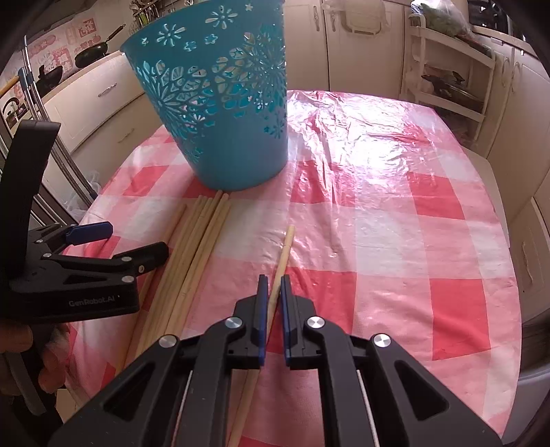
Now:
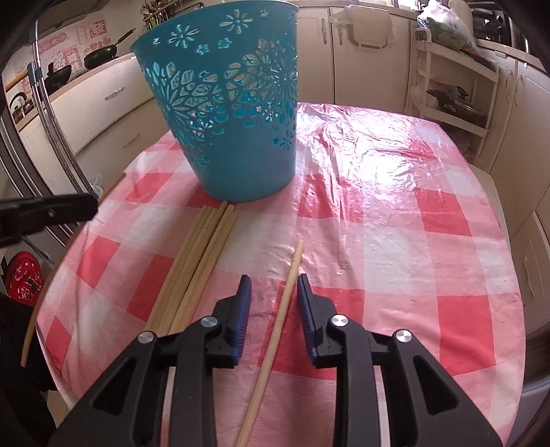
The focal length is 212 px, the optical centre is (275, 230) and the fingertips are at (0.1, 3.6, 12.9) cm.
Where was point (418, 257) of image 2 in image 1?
[410, 239]
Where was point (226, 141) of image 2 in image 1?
[217, 132]
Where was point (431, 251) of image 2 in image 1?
[423, 234]
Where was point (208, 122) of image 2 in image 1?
[200, 115]
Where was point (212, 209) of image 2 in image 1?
[207, 199]
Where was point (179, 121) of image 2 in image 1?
[171, 116]
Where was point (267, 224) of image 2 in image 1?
[261, 210]
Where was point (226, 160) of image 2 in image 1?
[218, 150]
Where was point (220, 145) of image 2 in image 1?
[212, 136]
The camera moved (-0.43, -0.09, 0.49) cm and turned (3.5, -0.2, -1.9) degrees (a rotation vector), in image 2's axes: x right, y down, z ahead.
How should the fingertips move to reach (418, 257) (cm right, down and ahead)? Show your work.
Same point in image 1: (410, 239)
Lens distortion: too large to triangulate
Depth by eye ~ 12.9 cm
Right of the camera ~ 10.5 cm
Down from the camera ~ 2.0 cm
From the fingertips = (right, down, depth) - fingertips = (10.5, 2.0, 12.9) - (0.1, 3.6, 12.9) = (10.4, -1.6, 0.0) cm
Between the fingers? no
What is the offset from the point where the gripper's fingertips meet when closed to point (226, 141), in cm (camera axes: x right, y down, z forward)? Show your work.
Same point in image 1: (217, 132)
Lens distortion: too large to triangulate
Depth by eye ~ 13.6 cm
Right of the camera ~ -3.4 cm
Down from the camera ~ -6.2 cm
From the fingertips = (right, down, depth) - fingertips = (-3.4, -6.2, 13.6) - (0.1, 3.6, 12.9) = (-3.5, -9.8, 0.7) cm
Between the fingers? no
